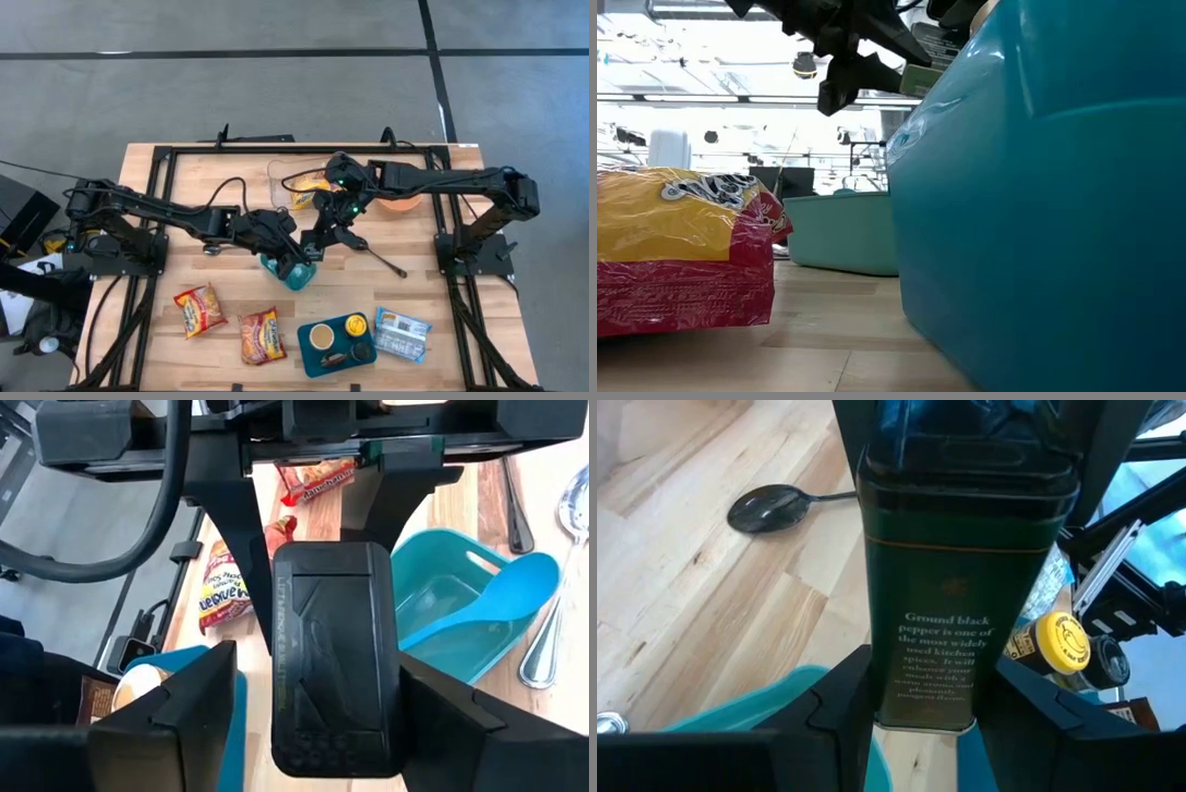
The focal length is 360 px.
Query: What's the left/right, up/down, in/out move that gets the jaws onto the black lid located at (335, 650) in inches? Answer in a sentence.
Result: To bring the fingertips to the black lid located at (335, 650), the gripper must move 0.2 inches right, 0.6 inches up and 0.9 inches back.
